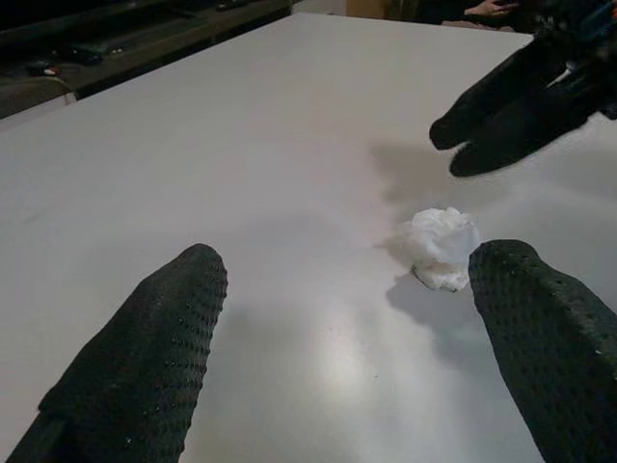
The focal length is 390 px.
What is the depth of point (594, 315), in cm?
6.4
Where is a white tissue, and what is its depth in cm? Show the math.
Pixel: (440, 238)
Edge pixels: (424, 210), (464, 285)
Apparent size = sqrt((464 - 424)^2 + (285 - 210)^2) = 85 px
True size: about 5.3 cm
Depth = focal length * true size / apparent size = 390 * 5.3 / 85 = 24.3 cm
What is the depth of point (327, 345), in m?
0.22
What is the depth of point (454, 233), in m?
0.24
